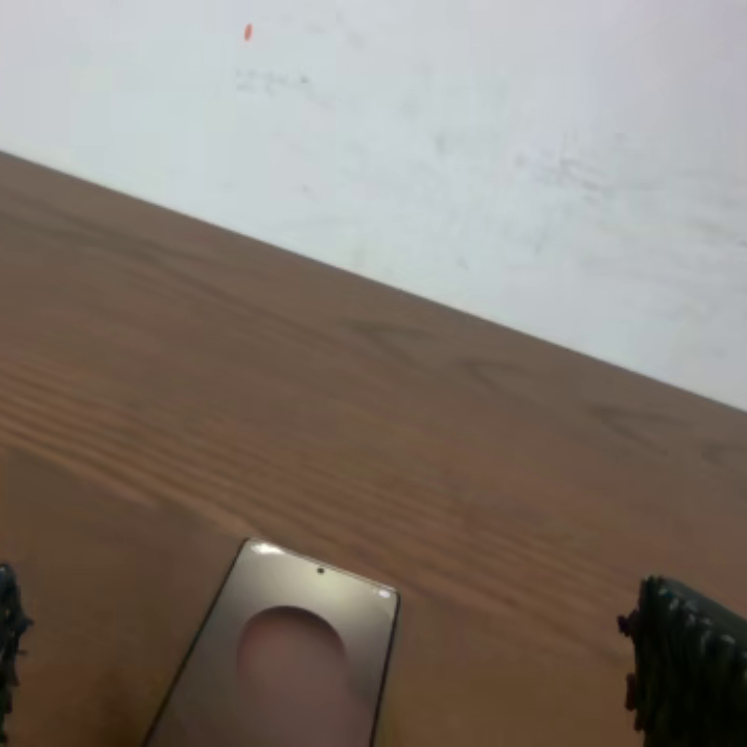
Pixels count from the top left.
Q1. Compute the distance along the gripper's forward axis from the finger tips to the phone. In centimeters, please.
A1. About 11 cm

Q2. gripper to the phone: go left or go right?
A2. Left

Q3. How much should the hand move up or down, in its own frame, to line up with the phone? In centimeters, please.
A3. Down: 15 cm

